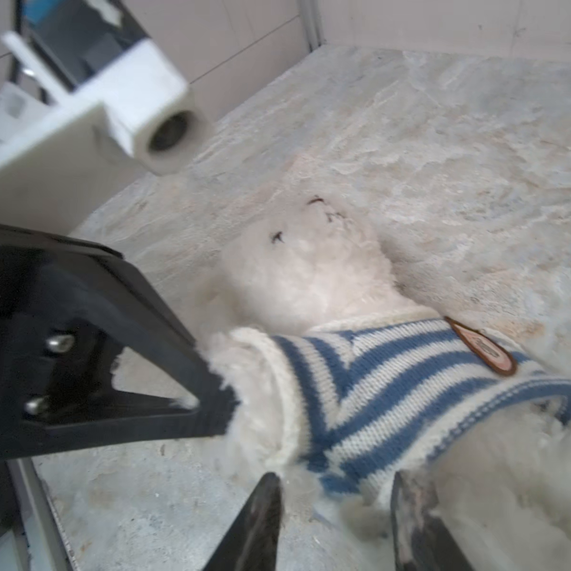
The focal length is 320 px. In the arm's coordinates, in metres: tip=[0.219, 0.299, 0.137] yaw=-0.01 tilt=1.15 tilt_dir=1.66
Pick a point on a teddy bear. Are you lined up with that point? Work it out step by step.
Teddy bear: at (310, 277)
Where the gripper would land, going straight down: (375, 536)
Gap right in the picture ≈ -0.015 m
Gap up in the picture ≈ 0.105 m
Picture right, in the arm's axes = (cos(yaw), sin(yaw)) = (cos(-0.01), sin(-0.01)) = (1.000, -0.010)
Picture up, in the arm's axes = (-sin(yaw), cos(yaw)) = (0.010, 1.000)
Move = gap right × picture right + gap up × picture up = -0.015 × (1.000, -0.010) + 0.105 × (0.010, 1.000) = (-0.014, 0.105) m
New position = tip + move = (0.219, 0.299) + (-0.014, 0.105) = (0.205, 0.404) m
Distance to move = √((-0.014)² + 0.105²) = 0.106 m
Lined up (within 0.02 m)? 0.106 ≥ 0.02, so no
